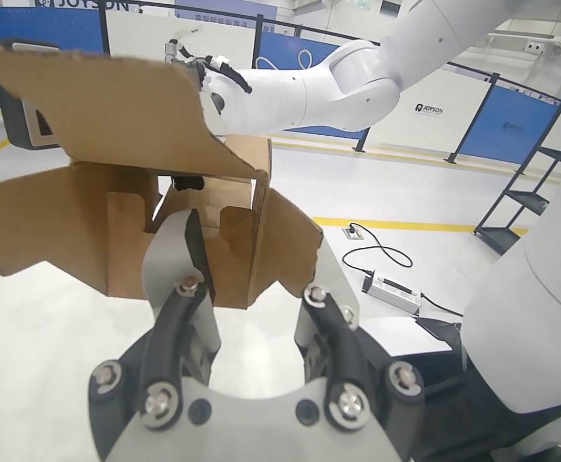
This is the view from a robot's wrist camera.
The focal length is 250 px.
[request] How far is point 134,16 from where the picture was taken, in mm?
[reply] ~2112 mm.
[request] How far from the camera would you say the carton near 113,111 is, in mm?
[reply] ~53 mm.
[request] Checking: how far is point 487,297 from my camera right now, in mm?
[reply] ~383 mm.
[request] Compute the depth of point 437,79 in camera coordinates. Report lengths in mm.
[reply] ~2982 mm.
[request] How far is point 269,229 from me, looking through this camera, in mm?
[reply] ~120 mm.
